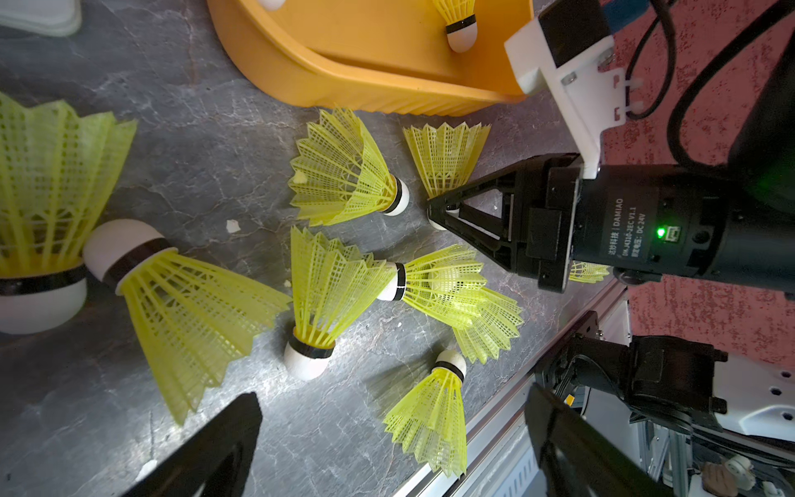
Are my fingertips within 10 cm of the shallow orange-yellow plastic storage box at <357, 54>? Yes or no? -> no
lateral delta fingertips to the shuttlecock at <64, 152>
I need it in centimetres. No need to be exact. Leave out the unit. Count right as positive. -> -10
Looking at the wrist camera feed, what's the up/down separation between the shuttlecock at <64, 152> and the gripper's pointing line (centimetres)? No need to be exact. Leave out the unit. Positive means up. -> 7
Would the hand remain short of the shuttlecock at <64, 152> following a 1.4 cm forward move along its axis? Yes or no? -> yes
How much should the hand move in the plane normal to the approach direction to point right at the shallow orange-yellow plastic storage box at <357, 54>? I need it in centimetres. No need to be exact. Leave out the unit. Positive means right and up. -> -3, 11
